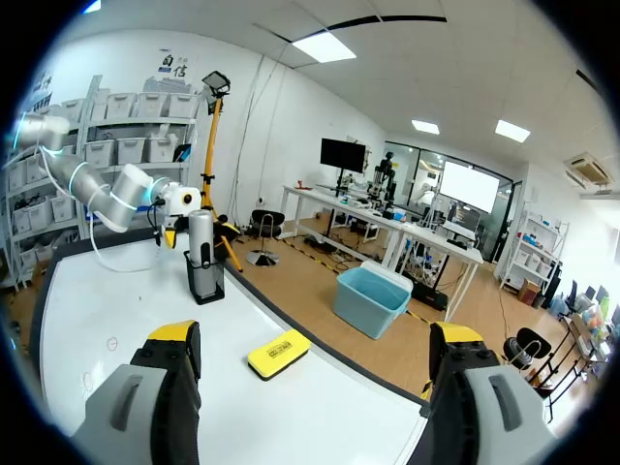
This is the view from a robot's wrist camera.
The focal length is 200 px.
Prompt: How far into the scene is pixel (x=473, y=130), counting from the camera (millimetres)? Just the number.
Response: 2761

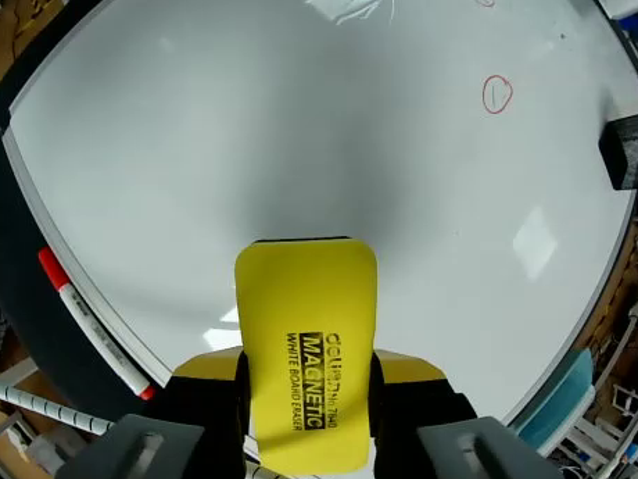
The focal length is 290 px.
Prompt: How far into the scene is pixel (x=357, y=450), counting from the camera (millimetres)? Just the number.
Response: 93

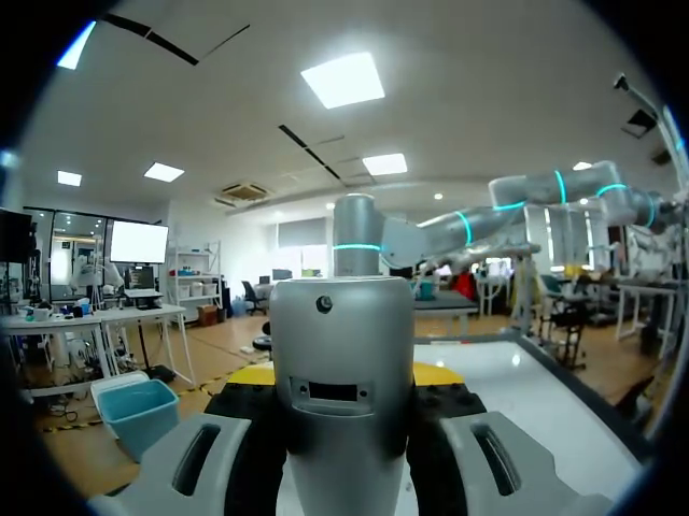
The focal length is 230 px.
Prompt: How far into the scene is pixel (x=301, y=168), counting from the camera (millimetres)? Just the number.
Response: 3259

